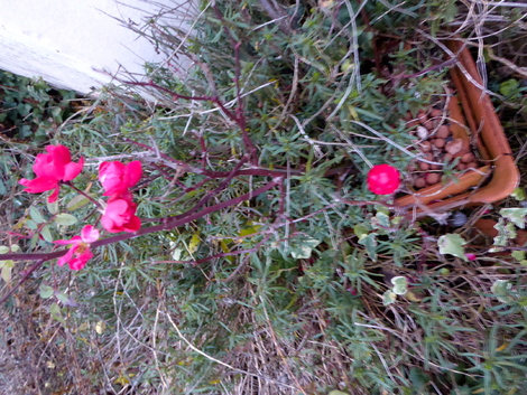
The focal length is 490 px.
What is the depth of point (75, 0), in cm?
64.7
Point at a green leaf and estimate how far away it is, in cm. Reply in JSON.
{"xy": [502, 234], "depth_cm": 56.2}
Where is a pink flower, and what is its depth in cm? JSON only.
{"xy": [52, 171], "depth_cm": 45.3}
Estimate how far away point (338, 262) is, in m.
0.60
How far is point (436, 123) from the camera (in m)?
0.57
